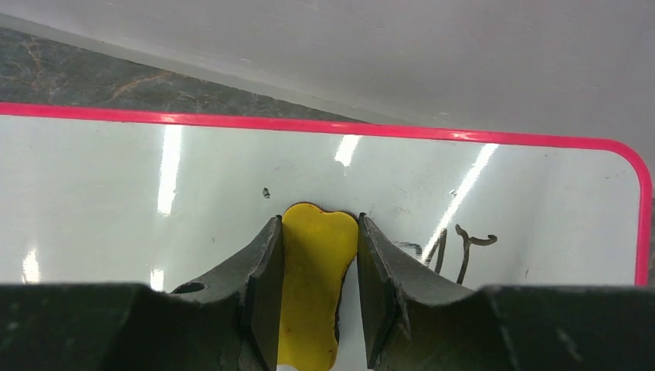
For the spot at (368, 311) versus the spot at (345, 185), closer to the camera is the spot at (368, 311).
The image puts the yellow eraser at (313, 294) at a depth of 138mm.
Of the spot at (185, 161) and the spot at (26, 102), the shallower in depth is the spot at (185, 161).
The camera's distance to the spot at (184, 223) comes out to 154mm.
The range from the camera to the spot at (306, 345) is 140mm.
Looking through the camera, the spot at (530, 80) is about 323mm away.
